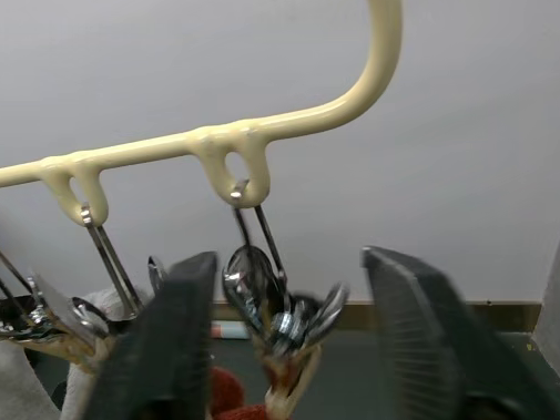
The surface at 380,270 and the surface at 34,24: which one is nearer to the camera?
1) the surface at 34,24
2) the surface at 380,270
2
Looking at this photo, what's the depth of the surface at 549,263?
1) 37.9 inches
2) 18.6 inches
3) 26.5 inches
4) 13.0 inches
1
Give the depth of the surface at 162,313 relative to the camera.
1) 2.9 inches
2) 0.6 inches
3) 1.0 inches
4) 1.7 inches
1
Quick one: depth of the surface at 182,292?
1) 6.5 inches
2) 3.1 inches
2
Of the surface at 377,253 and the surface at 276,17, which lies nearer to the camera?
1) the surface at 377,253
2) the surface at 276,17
1
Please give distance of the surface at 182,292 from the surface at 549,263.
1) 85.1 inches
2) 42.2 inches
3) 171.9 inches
2
